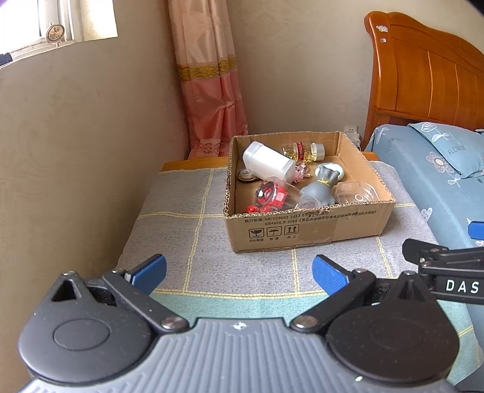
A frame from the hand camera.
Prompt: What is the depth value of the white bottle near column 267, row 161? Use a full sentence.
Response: In this image, the depth of the white bottle near column 267, row 161 is roughly 0.365 metres.

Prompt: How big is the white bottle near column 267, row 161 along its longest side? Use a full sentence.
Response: From one end to the other, the white bottle near column 267, row 161 is roughly 0.098 metres.

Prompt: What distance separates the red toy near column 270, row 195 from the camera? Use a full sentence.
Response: From the viewpoint of this photo, the red toy near column 270, row 195 is 0.344 metres away.

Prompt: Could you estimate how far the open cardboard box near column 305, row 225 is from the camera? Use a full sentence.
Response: The open cardboard box near column 305, row 225 has a depth from the camera of 0.295 metres.

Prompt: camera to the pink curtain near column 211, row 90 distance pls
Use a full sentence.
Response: From where the picture was taken, the pink curtain near column 211, row 90 is about 0.766 metres away.

